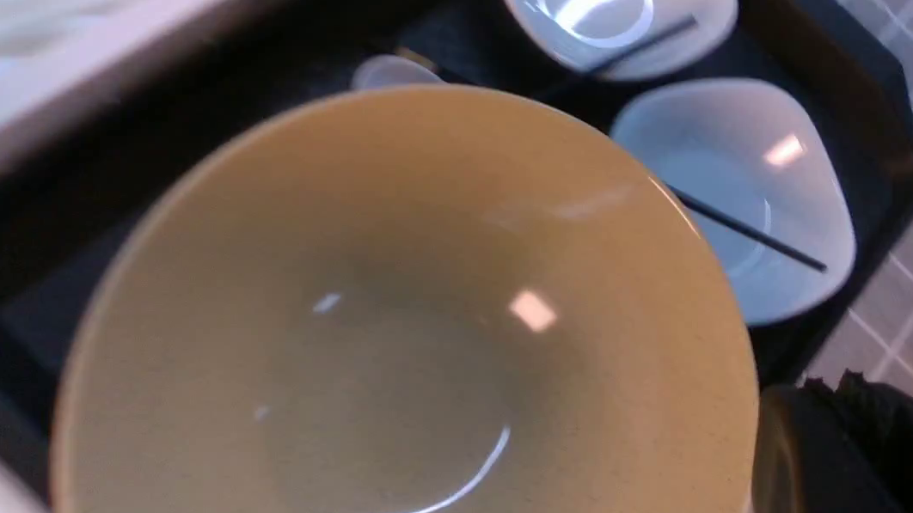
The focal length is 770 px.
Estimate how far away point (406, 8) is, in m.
0.38
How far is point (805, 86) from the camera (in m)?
0.45
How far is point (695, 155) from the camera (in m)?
0.40
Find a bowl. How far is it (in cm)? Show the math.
Pixel: (722, 134)
Endpoints: (679, 84), (832, 293)
Apparent span = √((832 − 679)² + (293 − 84)²) = 259 px
Real span ≈ 13.3 cm
Depth = focal length × real span / apparent span = 770 × 13.3 / 259 = 39.5 cm
